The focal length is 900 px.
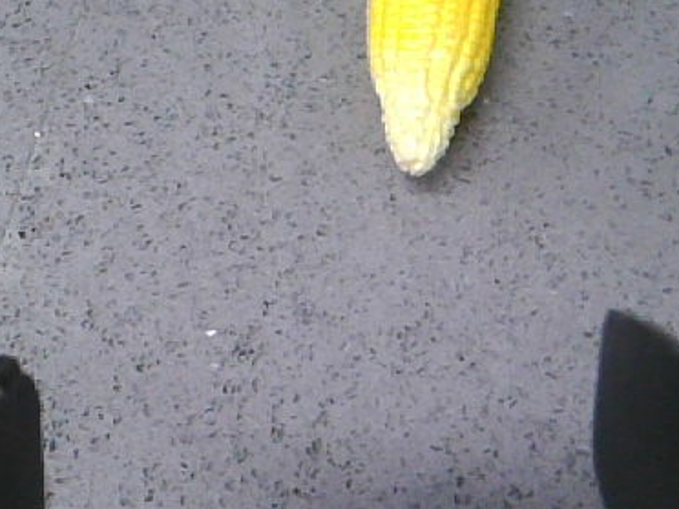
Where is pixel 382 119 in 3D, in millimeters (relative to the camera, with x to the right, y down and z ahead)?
(15, -47, 313)

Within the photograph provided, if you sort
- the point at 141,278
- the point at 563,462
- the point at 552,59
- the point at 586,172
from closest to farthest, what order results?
the point at 563,462
the point at 141,278
the point at 586,172
the point at 552,59

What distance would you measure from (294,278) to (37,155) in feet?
0.325

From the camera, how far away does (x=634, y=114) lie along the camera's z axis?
1.042 feet

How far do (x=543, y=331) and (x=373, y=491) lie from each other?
2.80 inches

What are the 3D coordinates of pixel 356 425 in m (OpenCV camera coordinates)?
(0.005, 0.049, 0.266)

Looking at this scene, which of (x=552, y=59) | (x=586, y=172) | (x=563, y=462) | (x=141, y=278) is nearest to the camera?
(x=563, y=462)

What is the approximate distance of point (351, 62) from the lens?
324mm

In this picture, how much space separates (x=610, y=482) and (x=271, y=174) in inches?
7.87

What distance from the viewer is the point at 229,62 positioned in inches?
12.68

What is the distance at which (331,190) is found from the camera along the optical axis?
30.0cm

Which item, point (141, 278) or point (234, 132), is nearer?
point (141, 278)

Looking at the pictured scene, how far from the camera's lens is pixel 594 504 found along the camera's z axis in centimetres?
25.9

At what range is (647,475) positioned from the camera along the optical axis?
106 millimetres

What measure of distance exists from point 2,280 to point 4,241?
0.045 ft

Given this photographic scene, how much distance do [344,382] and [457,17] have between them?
0.121 m

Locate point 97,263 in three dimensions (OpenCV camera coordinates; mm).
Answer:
(-77, 3, 285)

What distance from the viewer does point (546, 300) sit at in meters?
0.285

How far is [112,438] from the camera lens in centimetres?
26.2

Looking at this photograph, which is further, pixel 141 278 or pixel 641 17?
pixel 641 17

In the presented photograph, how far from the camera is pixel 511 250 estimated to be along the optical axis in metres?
0.292

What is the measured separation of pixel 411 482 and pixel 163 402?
0.245ft

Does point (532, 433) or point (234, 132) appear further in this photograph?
point (234, 132)
